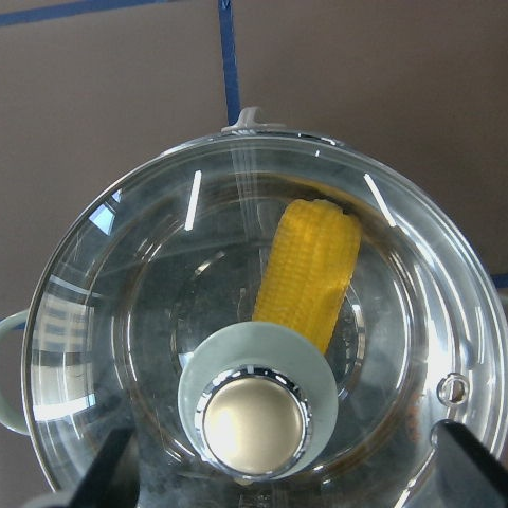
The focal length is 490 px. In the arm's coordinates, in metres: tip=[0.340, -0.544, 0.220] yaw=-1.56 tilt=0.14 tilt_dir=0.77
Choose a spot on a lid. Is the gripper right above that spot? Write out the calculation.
Lid: at (161, 265)
Going straight down, the gripper lands at: (285, 413)
Offset right in the image ≈ -0.077 m
Offset up in the image ≈ 0.055 m
Image right, in the arm's axes = (cos(yaw), sin(yaw)) = (cos(-1.56), sin(-1.56)) = (0.011, -1.000)
Image up, in the arm's axes = (-sin(yaw), cos(yaw)) = (1.000, 0.011)
Move = offset right × image right + offset up × image up = -0.077 × (0.011, -1.000) + 0.055 × (1.000, 0.011) = (0.054, 0.078) m
Target = tip + move = (0.340, -0.544) + (0.054, 0.078) = (0.394, -0.466) m
Distance to move = √(0.054² + 0.078²) = 0.095 m
Lined up (within 0.02 m)? 0.095 ≥ 0.02, so no
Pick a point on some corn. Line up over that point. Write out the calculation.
Corn: at (315, 242)
Going straight down, the gripper lands at: (285, 413)
Offset right in the image ≈ 0.017 m
Offset up in the image ≈ 0.066 m
Image right, in the arm's axes = (cos(yaw), sin(yaw)) = (cos(-1.56), sin(-1.56)) = (0.011, -1.000)
Image up, in the arm's axes = (-sin(yaw), cos(yaw)) = (1.000, 0.011)
Move = offset right × image right + offset up × image up = 0.017 × (0.011, -1.000) + 0.066 × (1.000, 0.011) = (0.066, -0.016) m
Target = tip + move = (0.340, -0.544) + (0.066, -0.016) = (0.406, -0.560) m
Distance to move = √(0.066² + (-0.016)²) = 0.068 m
Lined up before the move (within 0.02 m)? 0.068 ≥ 0.02, so no
